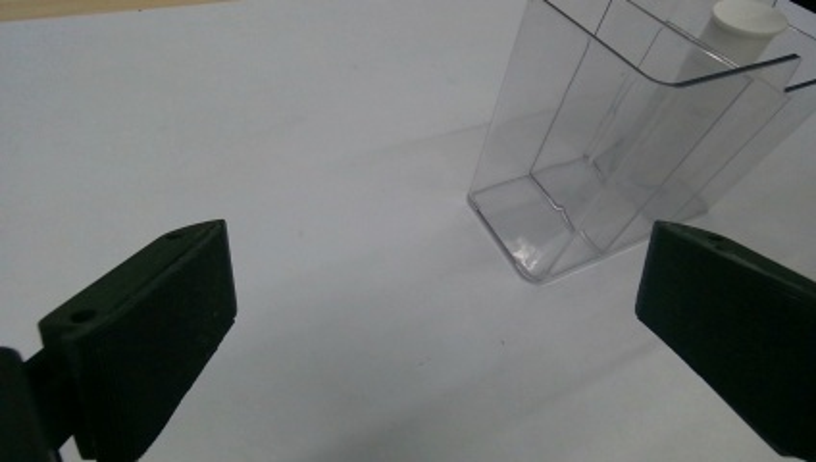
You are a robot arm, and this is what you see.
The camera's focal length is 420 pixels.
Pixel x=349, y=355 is 0 inches above the table.
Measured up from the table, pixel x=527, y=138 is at 2 inches.
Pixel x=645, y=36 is 3 inches above the table.
